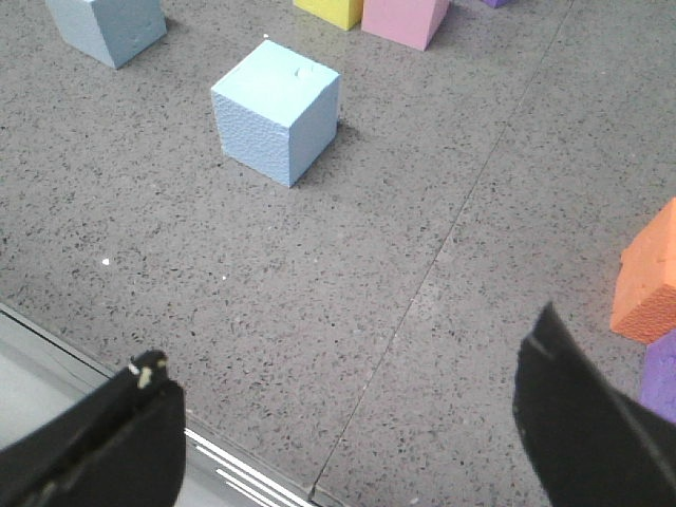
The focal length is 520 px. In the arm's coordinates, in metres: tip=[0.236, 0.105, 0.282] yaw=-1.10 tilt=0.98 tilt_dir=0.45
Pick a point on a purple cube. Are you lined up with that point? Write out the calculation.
Purple cube: at (658, 386)
Spot straight below the gripper: below the picture
Error right in the picture ≈ 0.171 m
Error up in the picture ≈ 0.056 m
Picture right, in the arm's axes = (cos(yaw), sin(yaw)) = (cos(-1.10), sin(-1.10)) = (0.454, -0.891)
Picture up, in the arm's axes = (-sin(yaw), cos(yaw)) = (0.891, 0.454)
Move = error right × picture right + error up × picture up = 0.171 × (0.454, -0.891) + 0.056 × (0.891, 0.454) = (0.128, -0.127) m
Goal = tip + move = (0.236, 0.105) + (0.128, -0.127) = (0.364, -0.022) m
Length of the move = √(0.128² + (-0.127)²) = 0.180 m
Lined up (within 0.02 m)? 0.180 ≥ 0.02, so no
